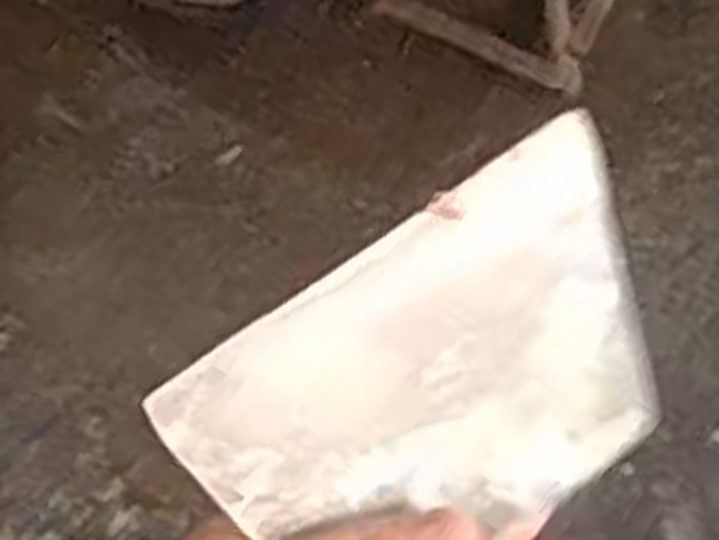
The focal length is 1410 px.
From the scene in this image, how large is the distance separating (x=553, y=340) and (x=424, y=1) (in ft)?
4.33

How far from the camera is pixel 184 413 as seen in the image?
1.132 ft

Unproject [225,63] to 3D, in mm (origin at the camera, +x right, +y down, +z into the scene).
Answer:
(-160, -248, 1724)

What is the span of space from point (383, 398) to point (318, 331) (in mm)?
27

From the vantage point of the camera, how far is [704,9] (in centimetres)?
177.2

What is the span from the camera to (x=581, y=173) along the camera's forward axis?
0.39 metres

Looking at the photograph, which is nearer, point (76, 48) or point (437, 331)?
point (437, 331)

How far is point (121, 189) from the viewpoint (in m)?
1.76

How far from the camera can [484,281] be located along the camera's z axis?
38.5 centimetres

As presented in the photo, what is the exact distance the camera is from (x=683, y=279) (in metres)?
1.65

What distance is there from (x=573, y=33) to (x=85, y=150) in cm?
61.6

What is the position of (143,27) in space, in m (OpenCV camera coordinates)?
(-0.259, -0.293, 1.733)

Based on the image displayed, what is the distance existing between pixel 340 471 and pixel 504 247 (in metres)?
0.08

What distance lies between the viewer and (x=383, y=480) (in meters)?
0.38

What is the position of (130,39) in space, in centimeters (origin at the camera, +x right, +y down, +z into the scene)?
(-27.5, -27.7, 173.7)

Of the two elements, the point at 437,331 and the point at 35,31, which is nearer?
the point at 437,331

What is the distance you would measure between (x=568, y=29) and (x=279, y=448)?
4.650ft

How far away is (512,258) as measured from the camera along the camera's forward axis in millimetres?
388

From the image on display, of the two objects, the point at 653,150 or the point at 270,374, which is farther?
the point at 653,150

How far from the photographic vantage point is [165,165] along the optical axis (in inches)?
69.65

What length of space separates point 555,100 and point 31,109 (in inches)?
25.15
